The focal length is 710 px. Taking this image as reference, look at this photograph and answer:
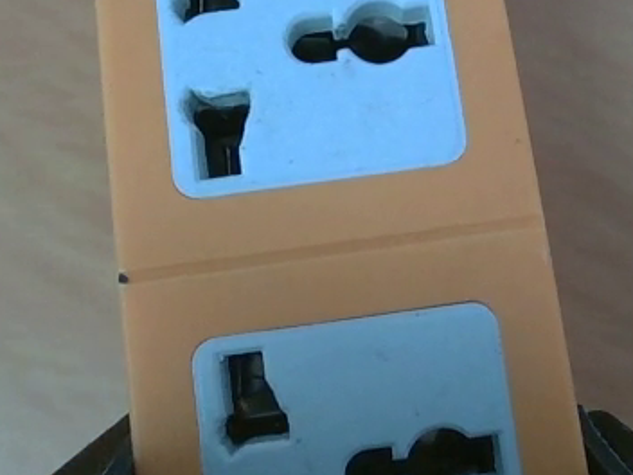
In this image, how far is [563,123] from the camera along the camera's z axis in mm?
110

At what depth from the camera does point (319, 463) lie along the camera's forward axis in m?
0.076

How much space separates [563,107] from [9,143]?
0.092m

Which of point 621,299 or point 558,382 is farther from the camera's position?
point 621,299

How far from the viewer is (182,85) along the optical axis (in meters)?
0.082

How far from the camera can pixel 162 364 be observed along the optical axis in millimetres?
79

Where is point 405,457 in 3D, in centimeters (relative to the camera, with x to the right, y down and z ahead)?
(1.0, 2.4, 7.8)

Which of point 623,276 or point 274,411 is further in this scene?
point 623,276

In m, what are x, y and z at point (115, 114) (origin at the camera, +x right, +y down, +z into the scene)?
(-0.023, -0.014, 0.083)

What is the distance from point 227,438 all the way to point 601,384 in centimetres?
5.9

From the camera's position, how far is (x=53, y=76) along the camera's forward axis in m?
0.122

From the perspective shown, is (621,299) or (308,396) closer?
(308,396)

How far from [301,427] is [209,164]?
0.032 metres

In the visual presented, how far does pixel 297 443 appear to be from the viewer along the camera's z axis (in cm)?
7.6

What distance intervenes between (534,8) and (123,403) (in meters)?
0.092

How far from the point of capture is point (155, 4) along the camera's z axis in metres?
0.084

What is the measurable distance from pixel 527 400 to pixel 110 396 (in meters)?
0.068

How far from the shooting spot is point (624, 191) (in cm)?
10.7

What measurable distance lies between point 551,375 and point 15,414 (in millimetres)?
84

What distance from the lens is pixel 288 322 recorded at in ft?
0.254

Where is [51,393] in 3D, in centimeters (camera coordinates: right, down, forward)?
(-4.2, 2.4, 11.6)
